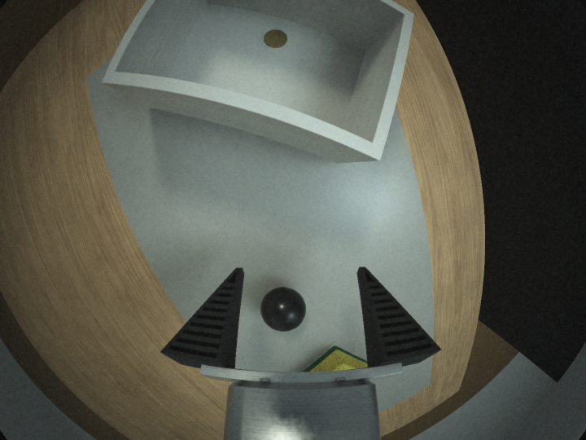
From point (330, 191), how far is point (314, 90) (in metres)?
0.087

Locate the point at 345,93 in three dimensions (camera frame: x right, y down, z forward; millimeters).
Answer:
(45, -109, 168)

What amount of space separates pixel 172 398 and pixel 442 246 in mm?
419

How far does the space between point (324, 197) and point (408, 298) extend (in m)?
0.162

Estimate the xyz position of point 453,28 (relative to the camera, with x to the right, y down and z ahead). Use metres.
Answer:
(0.340, -0.406, 0.260)

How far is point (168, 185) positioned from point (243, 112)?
4.07 inches

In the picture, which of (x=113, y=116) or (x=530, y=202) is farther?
(x=530, y=202)

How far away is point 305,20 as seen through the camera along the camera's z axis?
14.1 centimetres

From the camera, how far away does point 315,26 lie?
14.6 cm

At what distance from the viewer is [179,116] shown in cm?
15.6

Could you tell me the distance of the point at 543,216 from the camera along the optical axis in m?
0.247

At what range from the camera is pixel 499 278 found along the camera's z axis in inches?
16.33

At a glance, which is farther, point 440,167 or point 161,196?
point 440,167

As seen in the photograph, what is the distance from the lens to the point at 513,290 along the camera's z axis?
1.195 feet

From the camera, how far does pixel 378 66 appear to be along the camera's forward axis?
125 mm

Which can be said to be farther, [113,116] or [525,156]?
[525,156]

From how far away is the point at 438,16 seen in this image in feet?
0.894
